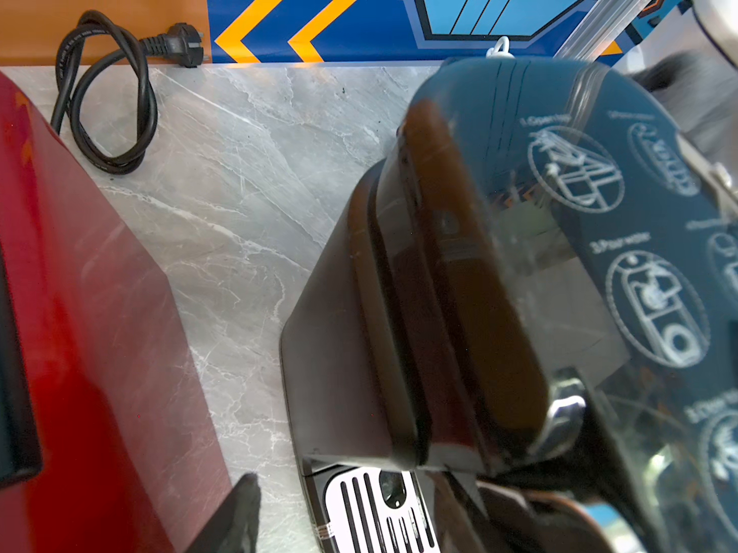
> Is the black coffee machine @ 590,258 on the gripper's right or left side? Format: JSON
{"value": "right"}
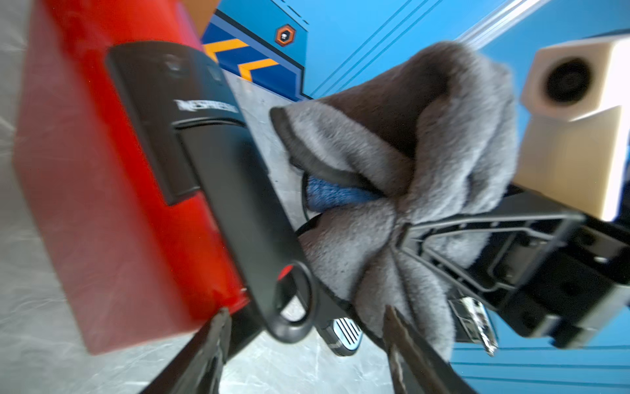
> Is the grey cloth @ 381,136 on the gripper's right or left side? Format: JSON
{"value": "right"}
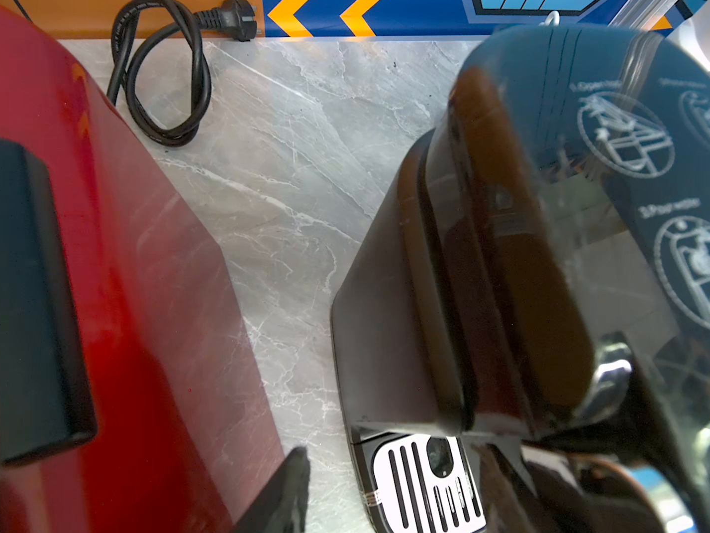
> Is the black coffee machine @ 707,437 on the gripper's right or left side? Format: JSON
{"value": "right"}
